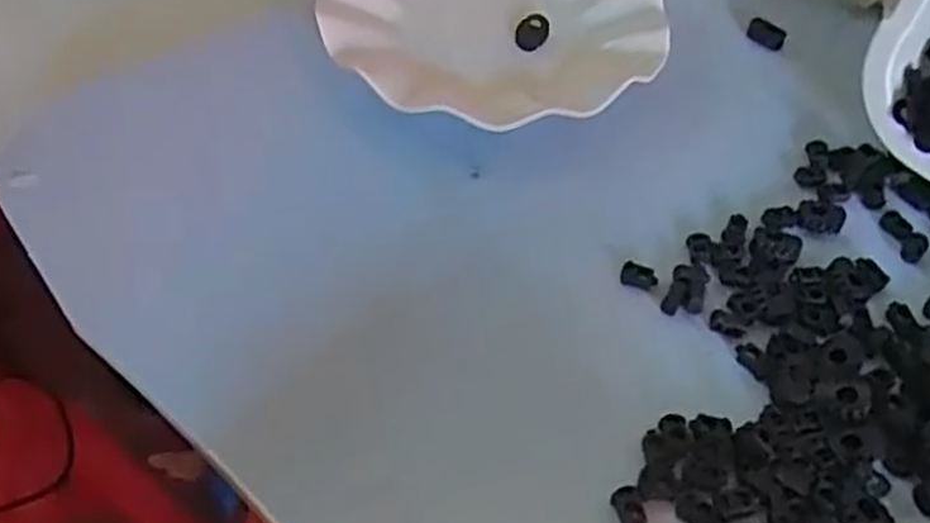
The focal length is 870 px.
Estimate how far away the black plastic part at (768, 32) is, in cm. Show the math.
Edge pixels: (748, 24), (783, 44)
Actual size ~ 2.3 cm
Size in the image = sqrt((783 - 748)**2 + (44 - 24)**2) = 40 px
Depth = focal length * actual size / size in the image = 870 * 2.3 / 40 = 50.0 cm
